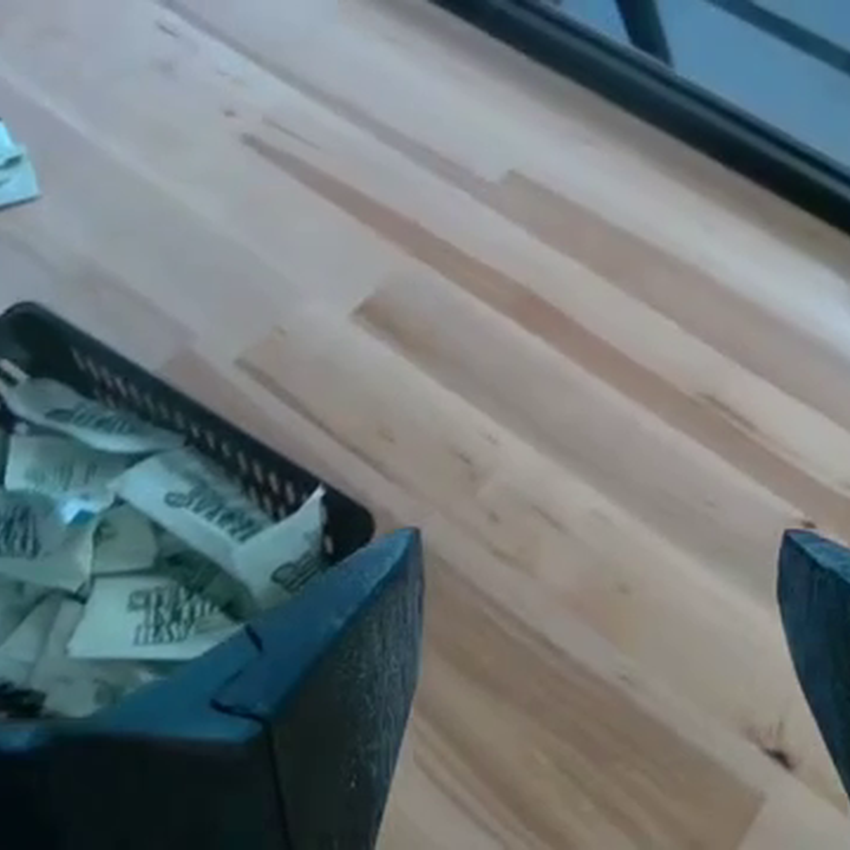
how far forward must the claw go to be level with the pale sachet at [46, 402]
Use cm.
15.6
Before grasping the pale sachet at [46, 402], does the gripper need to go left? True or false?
True
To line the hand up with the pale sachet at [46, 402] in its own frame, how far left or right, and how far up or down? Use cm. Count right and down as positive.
-18.5, 3.0
